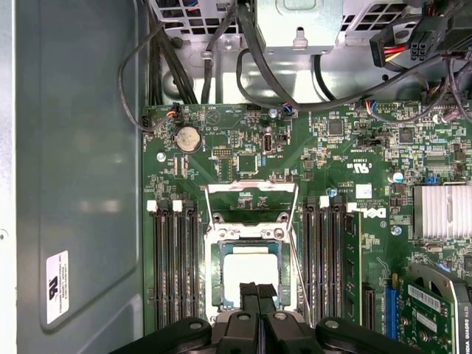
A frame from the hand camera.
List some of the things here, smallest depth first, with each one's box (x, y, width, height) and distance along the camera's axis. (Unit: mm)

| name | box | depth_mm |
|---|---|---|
| black power connector | [409, 16, 39, 44] | 154 |
| black cable | [238, 4, 205, 107] | 172 |
| black cable | [236, 49, 46, 60] | 207 |
| black cable | [456, 61, 16, 27] | 220 |
| black cable | [201, 4, 36, 100] | 222 |
| green motherboard | [142, 104, 330, 238] | 224 |
| black cable | [369, 59, 80, 66] | 228 |
| black cable | [448, 58, 24, 64] | 228 |
| silver finned heat sink | [414, 185, 58, 55] | 229 |
| black cable | [118, 24, 46, 108] | 234 |
| metal CPU socket bracket | [204, 180, 95, 142] | 235 |
| black cable | [313, 55, 23, 46] | 249 |

